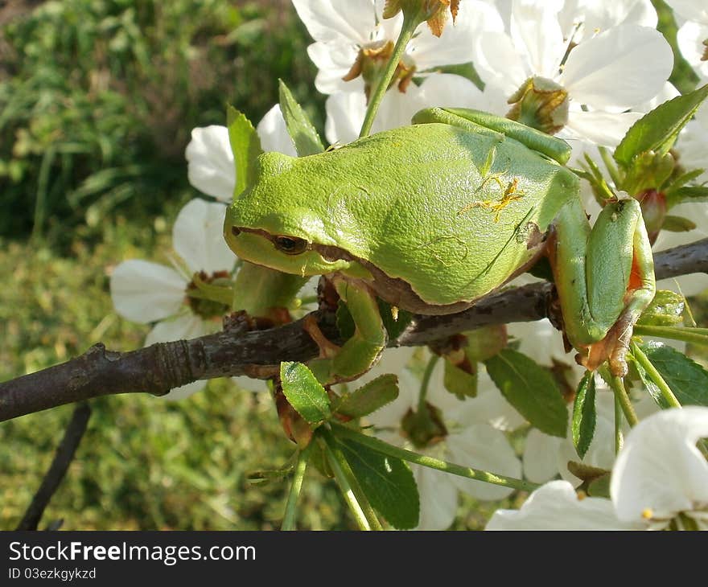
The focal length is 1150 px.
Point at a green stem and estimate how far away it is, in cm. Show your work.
Position in the image: (432, 461)
Opposite edges: (332, 427), (535, 488)
Size in the image = sqrt((535 - 332)^2 + (488 - 427)^2) = 212 px
Actual size: about 2.6 cm
Depth = focal length * actual size / size in the image = 1150 * 2.6 / 212 = 14.1 cm
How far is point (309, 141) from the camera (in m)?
0.156
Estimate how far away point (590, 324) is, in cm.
14.9
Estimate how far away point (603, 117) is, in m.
0.166
